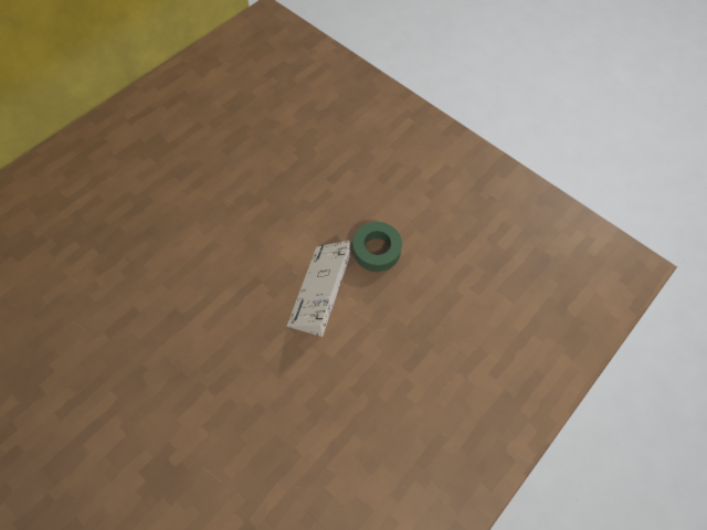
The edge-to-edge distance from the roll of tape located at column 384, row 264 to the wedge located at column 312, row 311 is 5 mm.
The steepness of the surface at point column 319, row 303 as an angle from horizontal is 43°.
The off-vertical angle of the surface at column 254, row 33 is 90°.
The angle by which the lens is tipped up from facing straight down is 26°.
